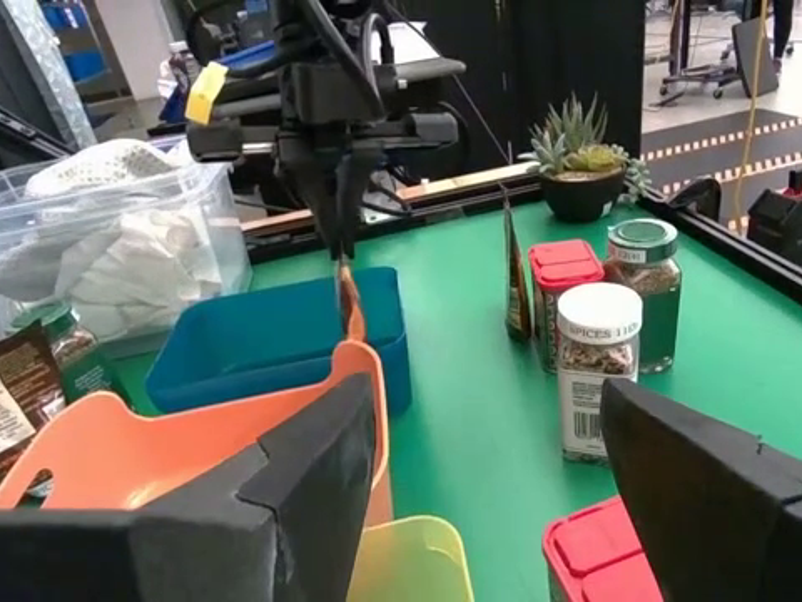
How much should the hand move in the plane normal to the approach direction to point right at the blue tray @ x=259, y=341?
Move the gripper 6.8 in left and 5.8 in down.
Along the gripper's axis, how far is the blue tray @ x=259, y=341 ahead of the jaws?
Around 13.7 in to go.
